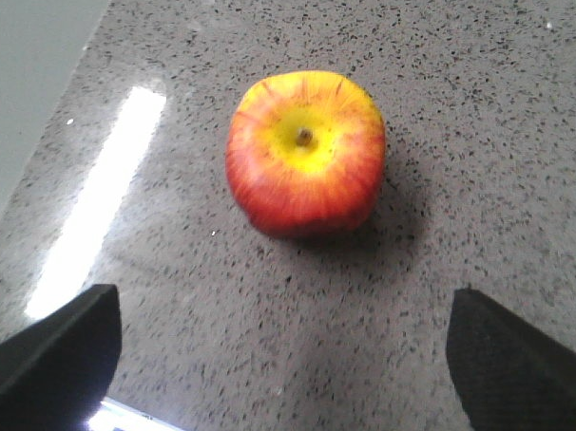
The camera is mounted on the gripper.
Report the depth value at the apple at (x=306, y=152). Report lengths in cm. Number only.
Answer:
17.3
